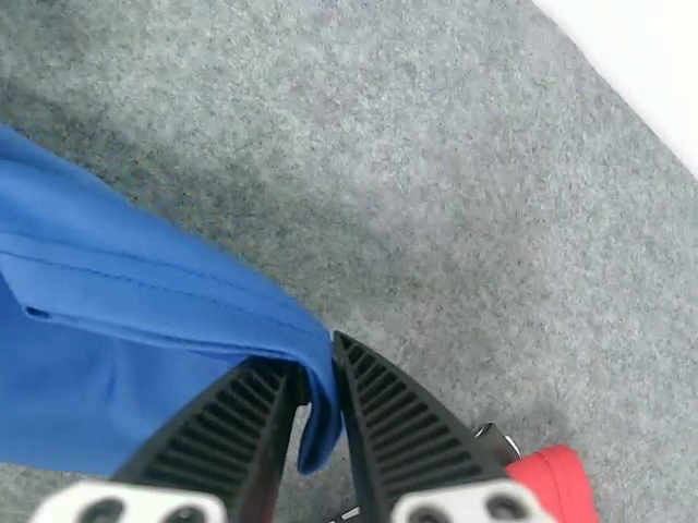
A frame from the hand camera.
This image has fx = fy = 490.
Q: quick check: the point at (233, 216) or the point at (537, 354) closer to cam?
A: the point at (233, 216)
Q: Estimate how far the point at (588, 266) lies from the point at (450, 324) in the physical scene.
A: 11.6 cm
Q: How far apart, point to point, are the point at (233, 216) and the point at (154, 16)?
A: 10.8 cm
Q: Check whether the distance from the camera to the point at (154, 16) exceeds 43 cm. True or false?
A: false
Q: Work out how far the point at (450, 324) is from the camera's viewpoint.
A: 31.1 cm
Q: Is the point at (336, 295) located more distant from the camera compared to the point at (588, 266)? True or false?
A: false
